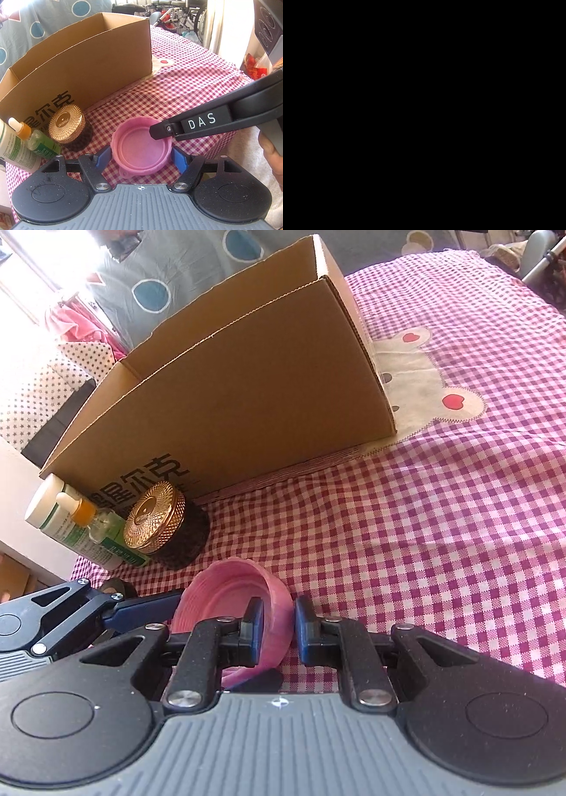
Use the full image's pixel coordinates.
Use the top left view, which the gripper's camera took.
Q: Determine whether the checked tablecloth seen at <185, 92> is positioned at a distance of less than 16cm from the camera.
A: No.
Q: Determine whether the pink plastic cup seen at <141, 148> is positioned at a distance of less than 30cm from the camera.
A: Yes.
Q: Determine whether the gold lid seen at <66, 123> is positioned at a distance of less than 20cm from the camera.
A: Yes.
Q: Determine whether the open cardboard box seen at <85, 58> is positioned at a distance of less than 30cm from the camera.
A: Yes.
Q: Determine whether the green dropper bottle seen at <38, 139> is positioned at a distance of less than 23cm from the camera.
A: Yes.
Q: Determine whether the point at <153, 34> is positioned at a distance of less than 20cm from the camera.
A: No.
